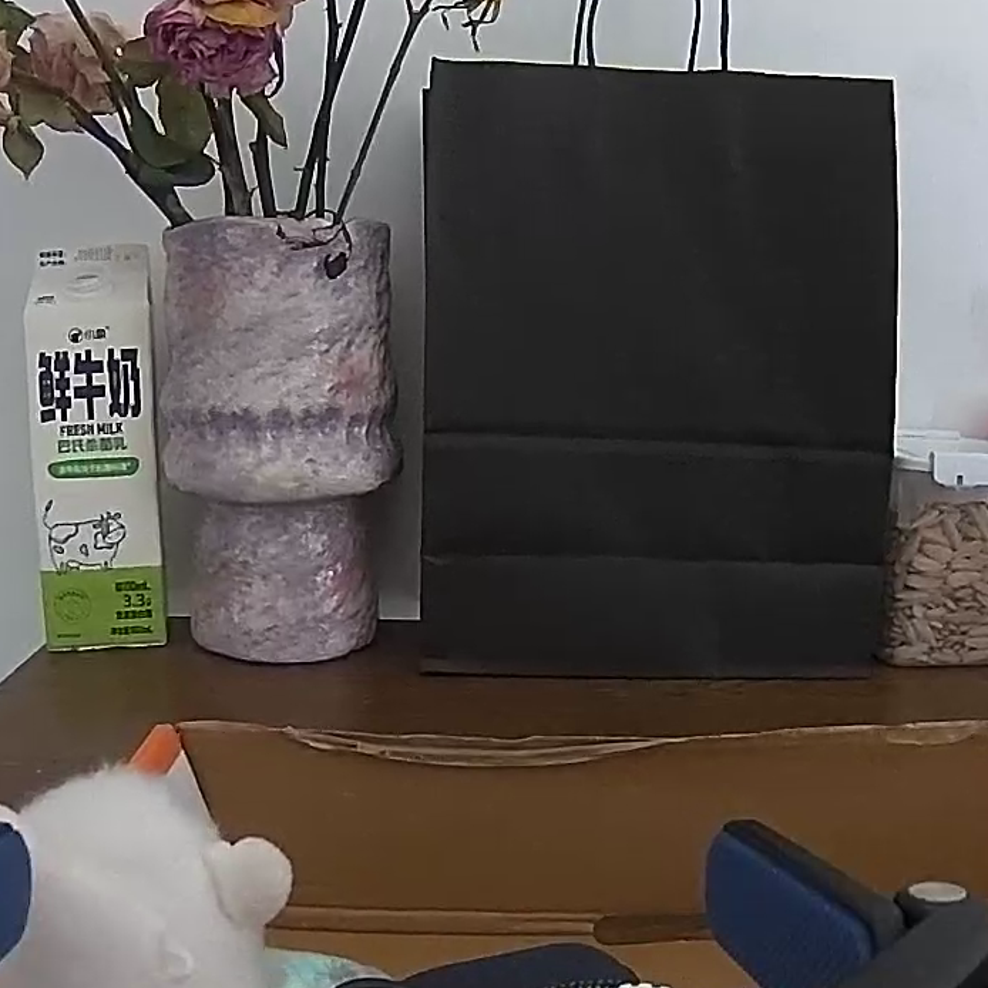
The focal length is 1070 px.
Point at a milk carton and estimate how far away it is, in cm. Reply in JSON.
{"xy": [96, 457], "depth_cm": 58.6}
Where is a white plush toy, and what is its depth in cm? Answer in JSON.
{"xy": [138, 941], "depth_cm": 15.8}
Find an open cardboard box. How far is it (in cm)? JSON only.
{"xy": [651, 756], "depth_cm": 30.8}
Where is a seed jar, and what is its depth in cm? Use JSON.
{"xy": [957, 571], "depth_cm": 53.7}
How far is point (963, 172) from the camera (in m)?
0.580
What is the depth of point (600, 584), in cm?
55.4
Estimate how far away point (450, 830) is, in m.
0.319
